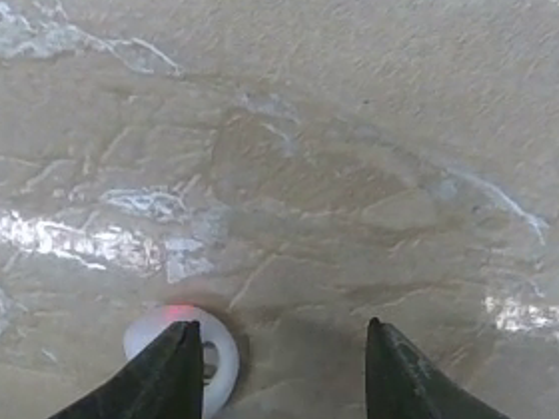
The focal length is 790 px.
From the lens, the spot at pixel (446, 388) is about 11 cm away.
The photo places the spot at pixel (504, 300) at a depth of 16 cm.
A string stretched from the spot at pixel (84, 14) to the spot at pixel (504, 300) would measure 11 cm.
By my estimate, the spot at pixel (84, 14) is 17 cm from the camera.
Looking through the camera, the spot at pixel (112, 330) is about 18 cm away.
